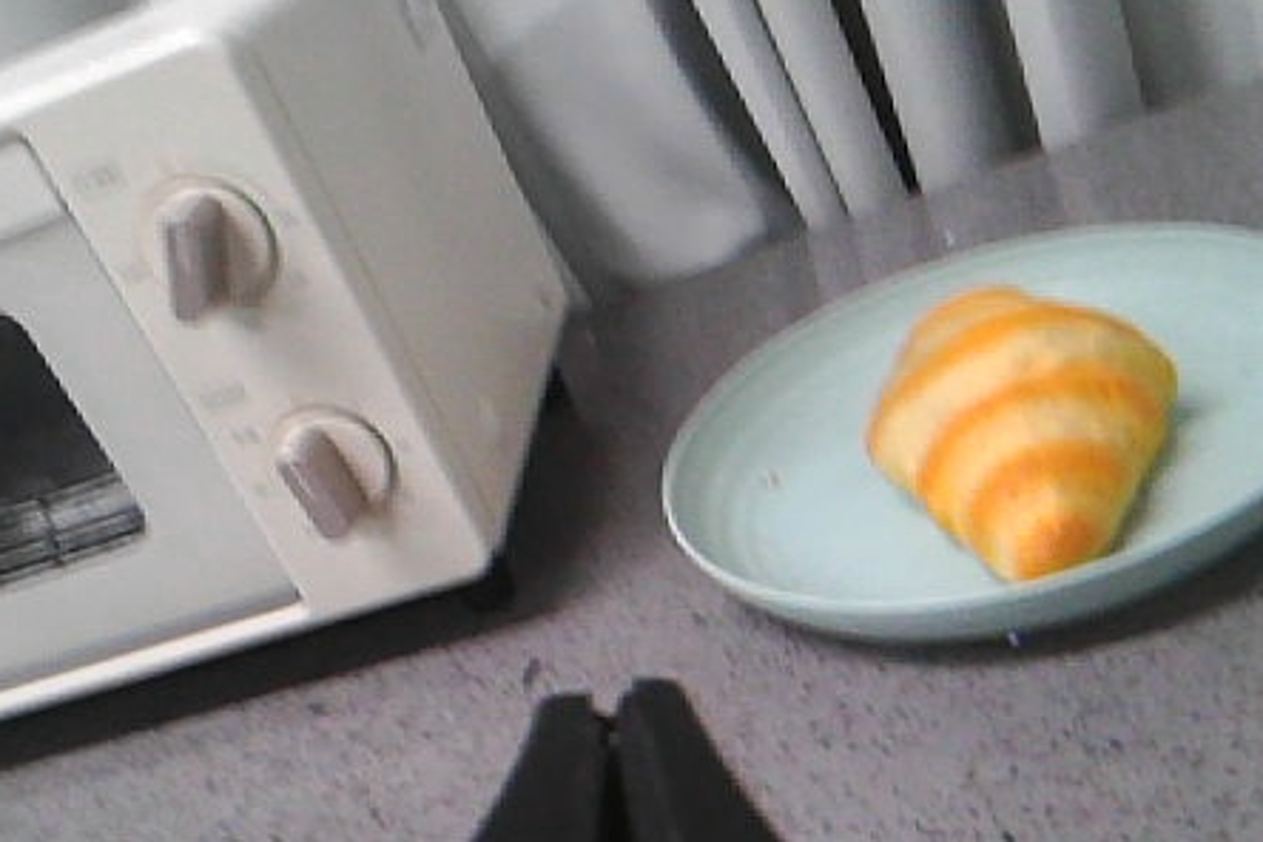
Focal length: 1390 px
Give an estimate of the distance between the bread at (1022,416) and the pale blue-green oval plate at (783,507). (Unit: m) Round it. around 0.10 meters
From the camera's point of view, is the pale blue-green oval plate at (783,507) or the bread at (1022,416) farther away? the pale blue-green oval plate
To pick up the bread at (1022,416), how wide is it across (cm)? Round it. around 8 centimeters
